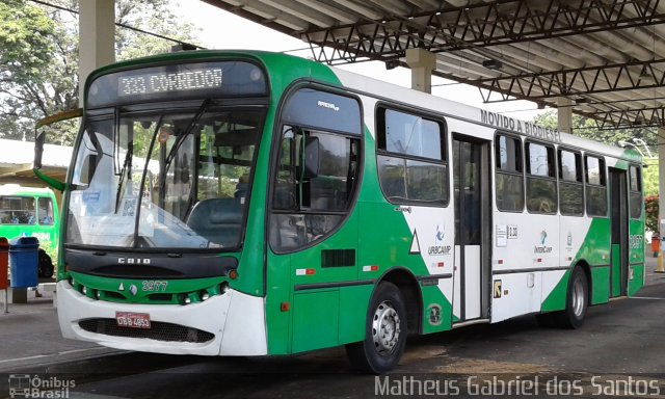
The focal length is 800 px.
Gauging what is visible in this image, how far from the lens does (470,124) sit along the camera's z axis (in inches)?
409

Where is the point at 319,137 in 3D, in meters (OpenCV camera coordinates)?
(-0.12, -0.59, 7.67)

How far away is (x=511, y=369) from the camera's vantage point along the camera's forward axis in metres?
9.13

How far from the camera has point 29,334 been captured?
33.8 ft

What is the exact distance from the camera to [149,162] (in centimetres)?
740

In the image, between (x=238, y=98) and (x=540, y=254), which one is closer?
(x=238, y=98)

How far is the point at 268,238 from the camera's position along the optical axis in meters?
7.02

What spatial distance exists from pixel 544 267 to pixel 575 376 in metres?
3.69

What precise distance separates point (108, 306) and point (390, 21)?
691 inches

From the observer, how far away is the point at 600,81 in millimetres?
34375

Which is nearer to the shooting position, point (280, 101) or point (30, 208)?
point (280, 101)

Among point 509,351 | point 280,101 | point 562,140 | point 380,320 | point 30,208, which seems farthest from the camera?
point 30,208

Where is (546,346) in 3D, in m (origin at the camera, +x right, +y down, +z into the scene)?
(2.94, 2.02, 11.02)

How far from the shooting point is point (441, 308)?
9.55 meters

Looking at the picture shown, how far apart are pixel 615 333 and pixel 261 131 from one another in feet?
25.5

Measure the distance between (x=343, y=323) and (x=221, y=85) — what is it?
256 cm

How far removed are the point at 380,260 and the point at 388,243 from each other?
0.23 m

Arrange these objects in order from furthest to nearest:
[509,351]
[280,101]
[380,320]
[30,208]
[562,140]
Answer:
1. [30,208]
2. [562,140]
3. [509,351]
4. [380,320]
5. [280,101]

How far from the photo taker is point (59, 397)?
24.2ft

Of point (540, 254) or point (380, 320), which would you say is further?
point (540, 254)

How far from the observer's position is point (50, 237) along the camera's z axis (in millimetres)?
22047

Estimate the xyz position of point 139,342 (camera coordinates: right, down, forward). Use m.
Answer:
(-1.73, 1.28, 7.18)

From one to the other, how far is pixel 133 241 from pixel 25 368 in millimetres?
1940
